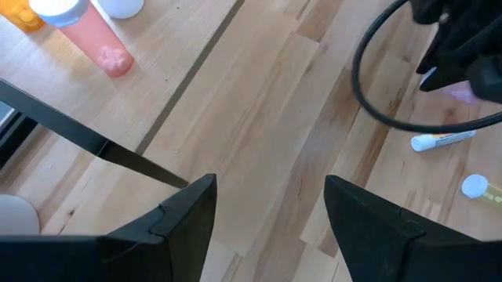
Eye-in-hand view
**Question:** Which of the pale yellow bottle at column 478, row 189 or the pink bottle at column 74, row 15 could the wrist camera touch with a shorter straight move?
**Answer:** the pink bottle

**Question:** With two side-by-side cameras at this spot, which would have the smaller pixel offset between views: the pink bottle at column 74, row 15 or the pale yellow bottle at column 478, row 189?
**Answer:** the pale yellow bottle

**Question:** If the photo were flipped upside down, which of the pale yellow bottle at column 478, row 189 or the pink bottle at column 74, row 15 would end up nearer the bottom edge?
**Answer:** the pink bottle

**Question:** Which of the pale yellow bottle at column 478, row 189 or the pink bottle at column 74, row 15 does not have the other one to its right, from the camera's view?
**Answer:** the pale yellow bottle

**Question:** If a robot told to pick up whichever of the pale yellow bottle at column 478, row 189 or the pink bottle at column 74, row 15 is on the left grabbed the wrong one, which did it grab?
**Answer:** the pale yellow bottle

